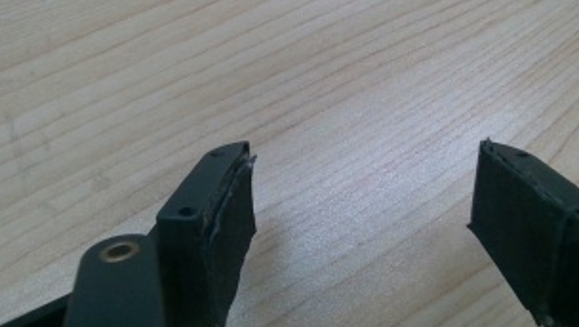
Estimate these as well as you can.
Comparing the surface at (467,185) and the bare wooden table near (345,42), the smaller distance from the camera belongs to the surface at (467,185).
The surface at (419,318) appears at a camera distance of 0.109 m.
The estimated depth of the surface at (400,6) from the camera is 0.152 m.
